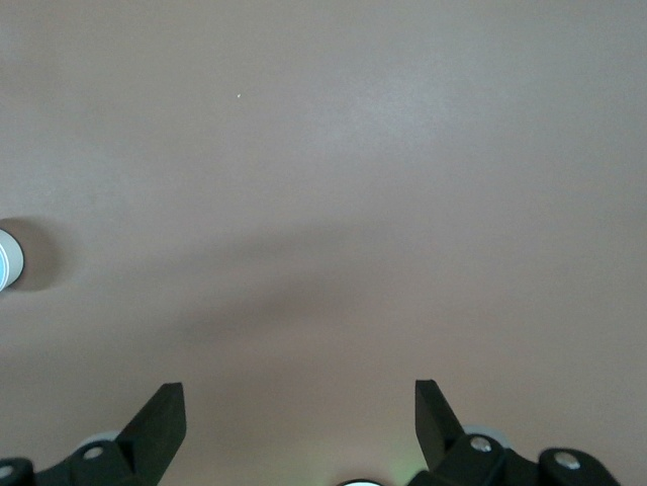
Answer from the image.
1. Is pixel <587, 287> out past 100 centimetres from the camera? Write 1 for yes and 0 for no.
0
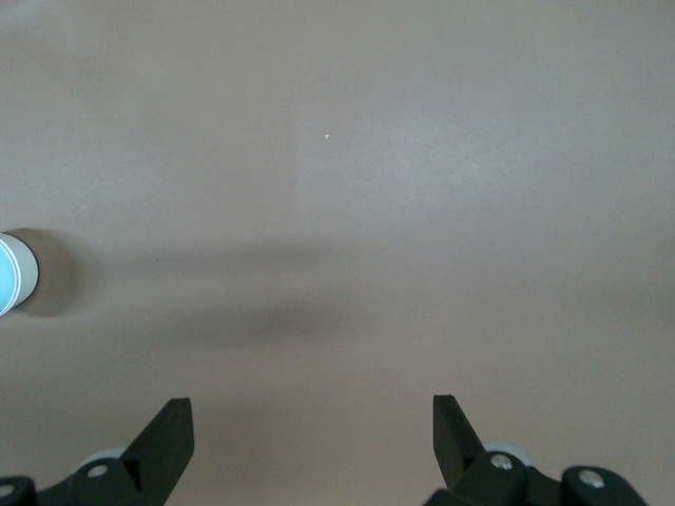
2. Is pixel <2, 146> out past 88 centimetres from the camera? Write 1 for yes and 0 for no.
0
